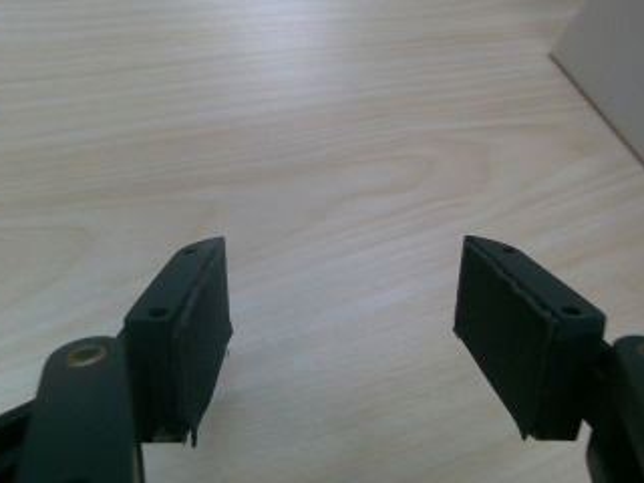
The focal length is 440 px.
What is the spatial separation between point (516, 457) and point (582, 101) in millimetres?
186

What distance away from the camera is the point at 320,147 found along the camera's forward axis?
0.184 meters

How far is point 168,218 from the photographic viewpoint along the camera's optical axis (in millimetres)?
154

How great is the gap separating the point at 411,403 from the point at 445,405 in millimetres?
11

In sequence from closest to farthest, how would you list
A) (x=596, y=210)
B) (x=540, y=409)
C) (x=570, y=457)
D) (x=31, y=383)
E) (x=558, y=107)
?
(x=540, y=409), (x=31, y=383), (x=570, y=457), (x=596, y=210), (x=558, y=107)

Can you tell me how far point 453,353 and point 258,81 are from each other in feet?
0.457

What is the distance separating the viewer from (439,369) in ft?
0.483

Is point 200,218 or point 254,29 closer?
point 200,218

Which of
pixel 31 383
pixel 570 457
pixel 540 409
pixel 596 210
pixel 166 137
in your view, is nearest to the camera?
pixel 540 409

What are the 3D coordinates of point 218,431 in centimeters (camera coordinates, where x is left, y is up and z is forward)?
(3.0, -5.5, 12.5)

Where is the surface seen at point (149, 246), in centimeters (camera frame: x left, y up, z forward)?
(5.9, -0.2, 14.8)

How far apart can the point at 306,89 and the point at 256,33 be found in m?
0.042

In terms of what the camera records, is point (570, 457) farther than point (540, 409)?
Yes

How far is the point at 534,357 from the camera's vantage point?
0.244ft

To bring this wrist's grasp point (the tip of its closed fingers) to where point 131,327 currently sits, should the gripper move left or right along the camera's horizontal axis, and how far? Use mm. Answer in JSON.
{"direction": "left", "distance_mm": 34}

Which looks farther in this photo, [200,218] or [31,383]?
[200,218]

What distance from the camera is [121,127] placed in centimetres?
16.9

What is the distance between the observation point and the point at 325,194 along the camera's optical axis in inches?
6.79

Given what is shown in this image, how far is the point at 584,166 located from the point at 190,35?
0.638ft

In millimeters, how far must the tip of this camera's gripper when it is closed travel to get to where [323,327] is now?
39

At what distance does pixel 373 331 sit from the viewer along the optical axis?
0.489 feet

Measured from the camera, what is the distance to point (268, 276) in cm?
15.1

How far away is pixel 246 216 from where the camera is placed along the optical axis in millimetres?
161

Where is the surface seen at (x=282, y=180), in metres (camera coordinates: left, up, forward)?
(0.016, 0.024, 0.172)

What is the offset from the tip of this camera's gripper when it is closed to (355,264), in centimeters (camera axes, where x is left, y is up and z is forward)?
(-0.8, -0.1, 4.6)

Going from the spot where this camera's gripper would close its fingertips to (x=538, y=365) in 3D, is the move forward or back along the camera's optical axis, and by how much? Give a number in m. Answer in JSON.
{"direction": "back", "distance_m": 0.041}

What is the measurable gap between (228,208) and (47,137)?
0.244 feet
